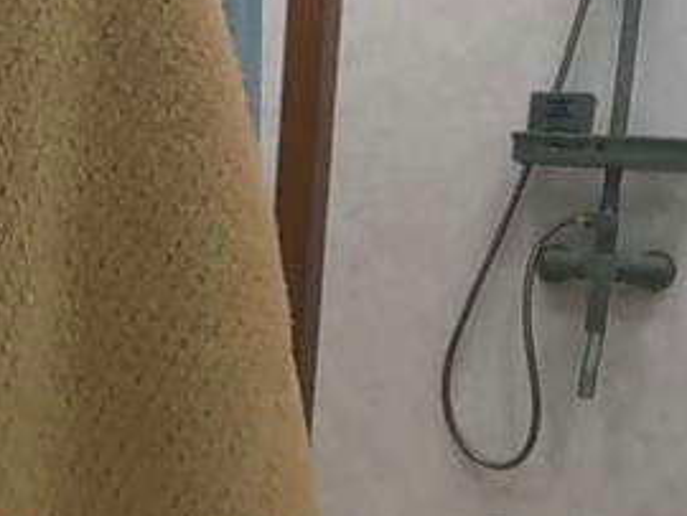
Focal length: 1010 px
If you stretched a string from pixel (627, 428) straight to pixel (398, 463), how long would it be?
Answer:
36 cm
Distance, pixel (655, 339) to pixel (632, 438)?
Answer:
16 cm
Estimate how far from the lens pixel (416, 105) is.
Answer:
165 cm
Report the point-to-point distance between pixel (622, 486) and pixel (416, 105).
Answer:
68 cm
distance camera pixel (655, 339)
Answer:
157 cm
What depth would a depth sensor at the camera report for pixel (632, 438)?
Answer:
158 cm
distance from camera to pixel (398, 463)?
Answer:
167 cm
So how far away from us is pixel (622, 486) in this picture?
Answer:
158 cm
